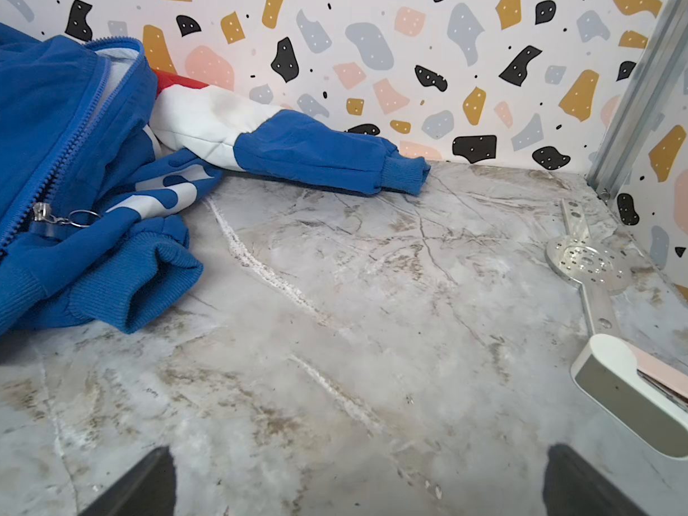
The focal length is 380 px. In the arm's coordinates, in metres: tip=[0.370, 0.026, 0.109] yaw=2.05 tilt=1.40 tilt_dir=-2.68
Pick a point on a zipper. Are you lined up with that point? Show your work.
Zipper: at (35, 200)
Where the gripper would land if lowered vertically: below the image
Gap right in the image ≈ -0.197 m
Gap up in the image ≈ 0.161 m
Image right, in the arm's axes = (cos(yaw), sin(yaw)) = (cos(2.05), sin(2.05)) = (-0.461, 0.887)
Image up, in the arm's axes = (-sin(yaw), cos(yaw)) = (-0.887, -0.461)
Move = gap right * image right + gap up * image up = -0.197 * (-0.461, 0.887) + 0.161 * (-0.887, -0.461) = (-0.052, -0.249) m
Goal = tip + move = (0.370, 0.026) + (-0.052, -0.249) = (0.318, -0.223) m
Distance to move = sqrt((-0.052)^2 + (-0.249)^2) = 0.254 m
Lined up (within 0.02 m)? 0.254 >= 0.02, so no
